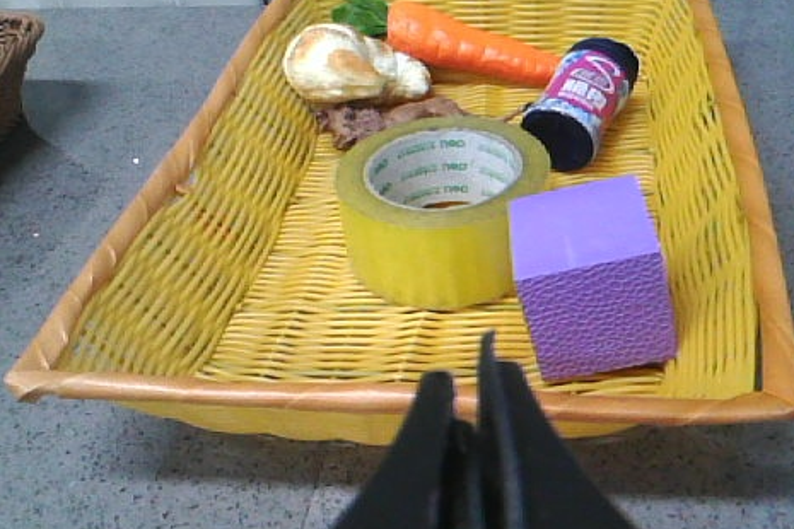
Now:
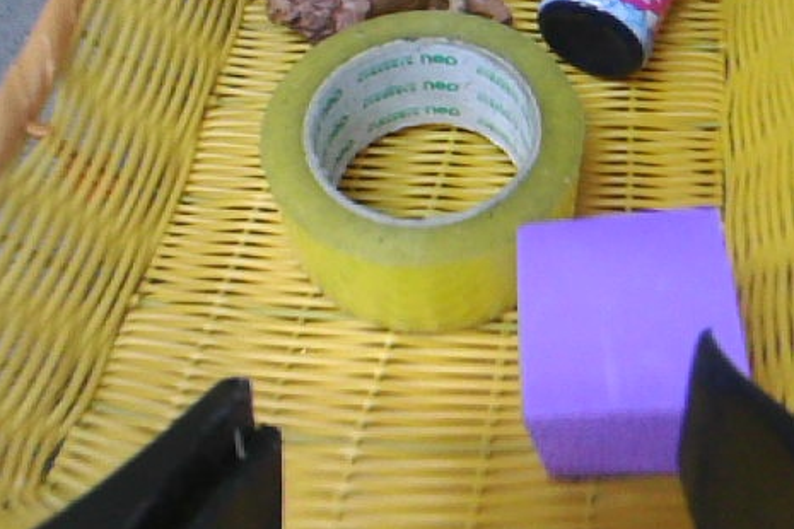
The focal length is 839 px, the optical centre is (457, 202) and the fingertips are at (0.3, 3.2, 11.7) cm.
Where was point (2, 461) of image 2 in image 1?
[152, 375]
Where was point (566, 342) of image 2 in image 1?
[541, 242]
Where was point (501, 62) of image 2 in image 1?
[494, 136]
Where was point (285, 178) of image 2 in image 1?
[351, 194]
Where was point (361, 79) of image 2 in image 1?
[400, 156]
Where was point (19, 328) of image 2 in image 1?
[167, 298]
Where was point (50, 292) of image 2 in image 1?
[186, 283]
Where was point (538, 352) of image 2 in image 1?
[525, 250]
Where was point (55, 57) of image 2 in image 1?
[195, 153]
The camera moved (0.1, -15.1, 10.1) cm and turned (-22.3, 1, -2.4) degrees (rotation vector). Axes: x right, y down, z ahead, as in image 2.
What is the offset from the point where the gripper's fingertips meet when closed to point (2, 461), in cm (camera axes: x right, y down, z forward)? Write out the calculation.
In image 1: (152, 375)
Lens distortion: small
With the camera's turn undone = (152, 375) rotated by (22.3, -1, 2.4) degrees = (135, 31)
Parallax in y = 31 - 461 = -430 px
Pixels from centre = 31 - 202 = -171 px
Depth = (focal length · move down - pixels from centre · move ahead) / parallax = (839 · (-15.1) - (-171) · 10.1) / (-430) = (-12668.9 - (-1727.1)) / (-430) = -10941.8 / (-430) = 25.4 cm
Right of the camera ≈ -13.6 cm
Down from the camera ≈ 7.7 cm
Offset = (right, down, depth) - fingertips = (-13.6, 7.7, 25.4) - (0.3, 3.2, 11.7) = (-13.9, 4.5, 13.7) cm
Between the fingers? no
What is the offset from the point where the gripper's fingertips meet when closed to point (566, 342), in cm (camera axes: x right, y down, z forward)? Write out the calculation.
In image 1: (541, 242)
Lens distortion: small
With the camera's turn undone = (541, 242) rotated by (22.3, -1, 2.4) degrees = (536, -92)
Parallax in y = -92 - 342 = -434 px
Pixels from centre = -92 - 202 = -294 px
Depth = (focal length · move down - pixels from centre · move ahead) / parallax = (839 · (-15.1) - (-294) · 10.1) / (-434) = (-12668.9 - (-2969.4)) / (-434) = -9699.5 / (-434) = 22.3 cm
Right of the camera = (x - centre x) · depth / focal length = (566 - 457) · 22.3 / 839 = 2.9 cm
Down from the camera = (y - centre y) · depth / focal length = (342 - 202) · 22.3 / 839 = 3.7 cm
Offset = (right, down, depth) - fingertips = (2.9, 3.7, 22.3) - (0.3, 3.2, 11.7) = (2.6, 0.5, 10.6) cm
Between the fingers? no
